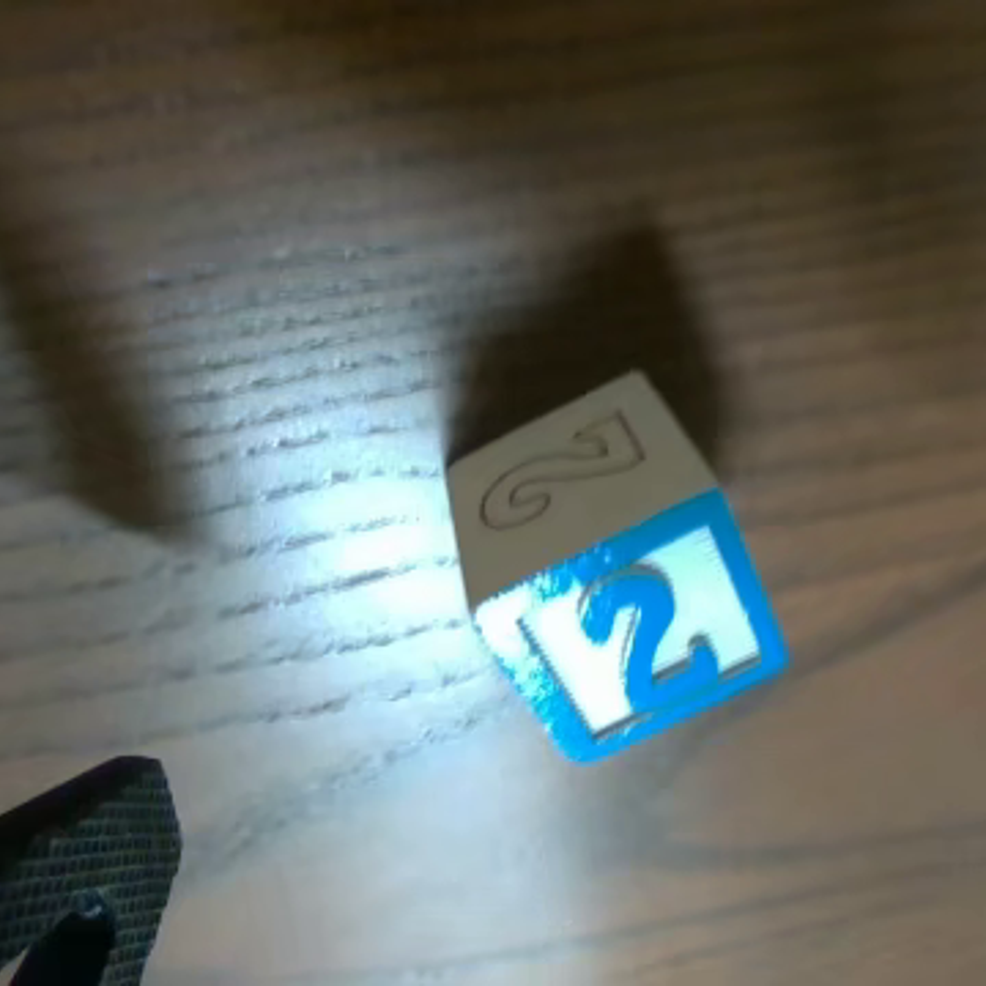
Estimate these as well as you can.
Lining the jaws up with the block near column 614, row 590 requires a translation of zero centimetres right and two centimetres up.
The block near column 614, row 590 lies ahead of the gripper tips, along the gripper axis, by one centimetre.
